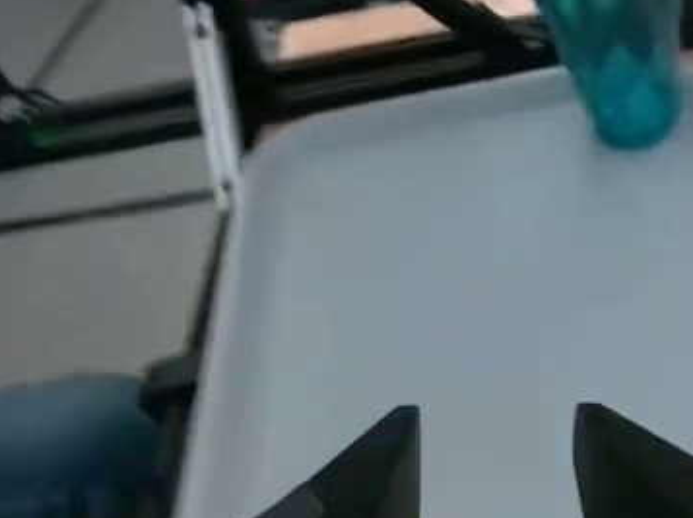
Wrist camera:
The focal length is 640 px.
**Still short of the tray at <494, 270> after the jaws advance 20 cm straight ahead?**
Yes.

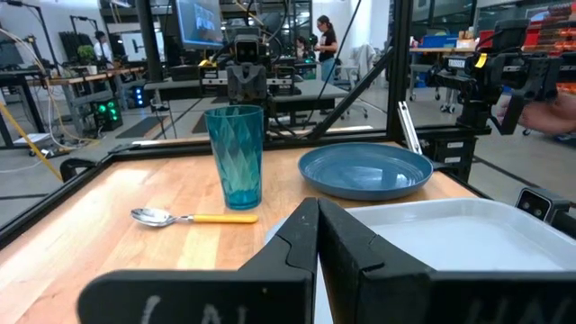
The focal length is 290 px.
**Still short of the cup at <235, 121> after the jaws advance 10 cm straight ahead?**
Yes.

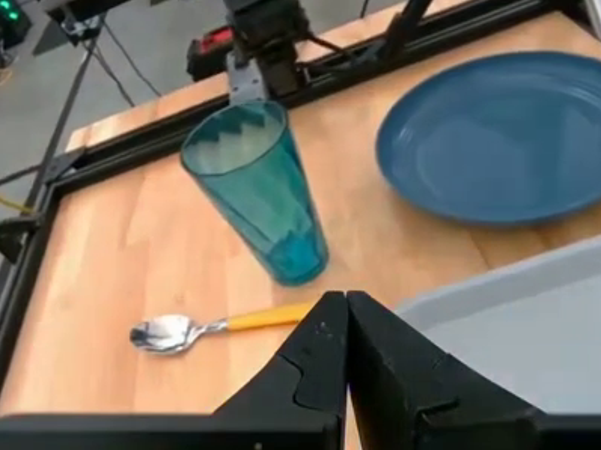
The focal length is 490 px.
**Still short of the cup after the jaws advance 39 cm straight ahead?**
No.

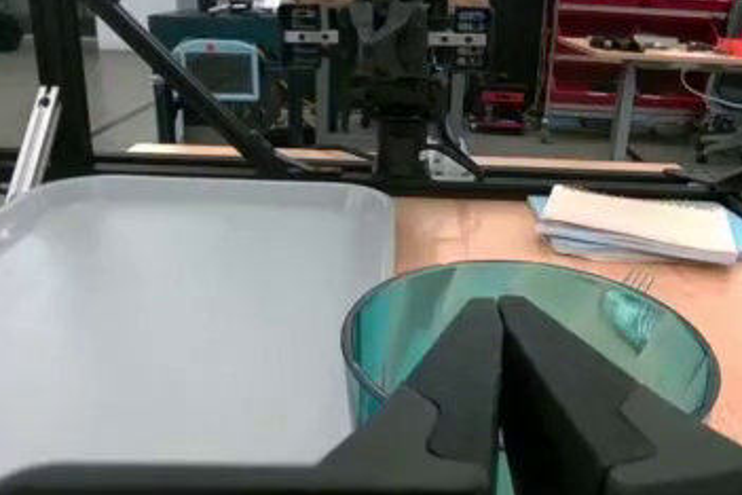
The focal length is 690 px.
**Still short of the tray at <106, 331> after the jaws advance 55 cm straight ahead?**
No.

